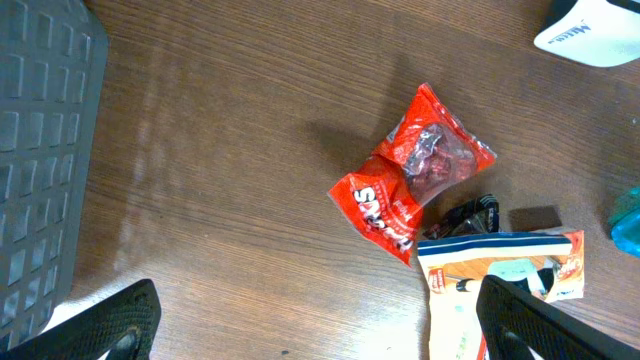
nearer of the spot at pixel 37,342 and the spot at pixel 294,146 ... the spot at pixel 37,342
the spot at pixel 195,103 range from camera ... 330 mm
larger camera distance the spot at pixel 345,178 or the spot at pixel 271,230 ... the spot at pixel 271,230
